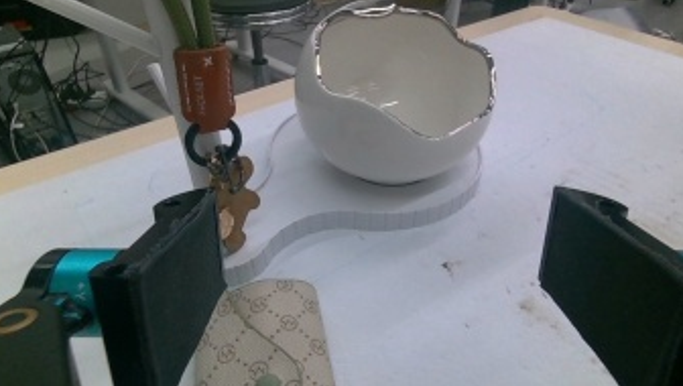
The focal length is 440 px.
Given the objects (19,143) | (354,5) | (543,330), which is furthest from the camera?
(19,143)

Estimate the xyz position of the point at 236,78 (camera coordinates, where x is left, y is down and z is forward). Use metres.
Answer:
(0.444, -0.486, 1.893)

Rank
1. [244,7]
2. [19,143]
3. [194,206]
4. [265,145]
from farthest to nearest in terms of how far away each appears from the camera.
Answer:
1. [19,143]
2. [244,7]
3. [265,145]
4. [194,206]

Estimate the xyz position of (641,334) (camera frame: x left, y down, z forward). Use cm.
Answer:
(-5.1, 2.4, 7.4)

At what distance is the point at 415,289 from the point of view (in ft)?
0.847

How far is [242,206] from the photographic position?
0.253 metres

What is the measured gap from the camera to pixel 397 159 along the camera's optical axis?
27.1cm

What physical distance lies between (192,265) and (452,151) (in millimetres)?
218

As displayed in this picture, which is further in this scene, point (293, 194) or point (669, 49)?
point (669, 49)

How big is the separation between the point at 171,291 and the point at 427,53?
0.302m

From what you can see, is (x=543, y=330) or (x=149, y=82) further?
(x=149, y=82)

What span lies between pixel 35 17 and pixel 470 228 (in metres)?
2.552

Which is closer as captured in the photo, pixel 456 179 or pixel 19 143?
pixel 456 179

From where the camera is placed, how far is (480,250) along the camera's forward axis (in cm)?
28.3

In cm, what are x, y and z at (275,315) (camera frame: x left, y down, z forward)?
(3.2, 5.9, 21.0)

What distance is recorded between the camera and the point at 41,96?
4.483ft

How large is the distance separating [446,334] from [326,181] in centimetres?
13.5

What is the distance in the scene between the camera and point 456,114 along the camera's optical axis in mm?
321

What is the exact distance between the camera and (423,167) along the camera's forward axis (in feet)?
0.916

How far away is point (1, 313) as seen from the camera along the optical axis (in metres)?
0.062

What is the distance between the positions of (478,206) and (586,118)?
0.188 metres

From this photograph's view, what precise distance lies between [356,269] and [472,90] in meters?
0.152

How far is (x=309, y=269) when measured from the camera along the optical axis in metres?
0.270
